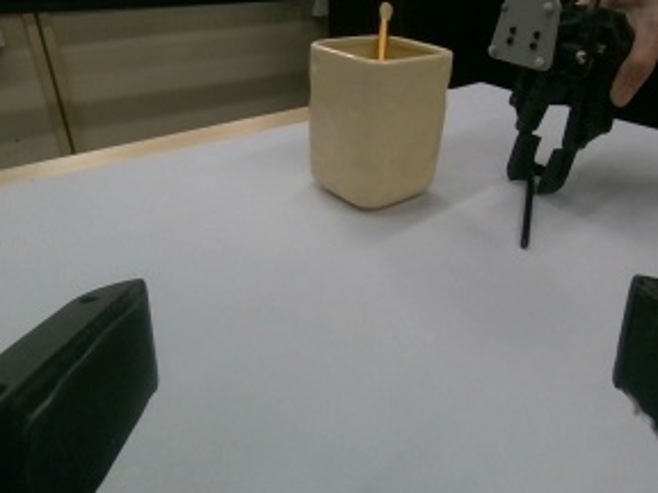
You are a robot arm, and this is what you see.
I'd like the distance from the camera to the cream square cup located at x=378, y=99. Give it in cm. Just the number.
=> 32.3
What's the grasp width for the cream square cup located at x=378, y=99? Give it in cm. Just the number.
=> 9.8
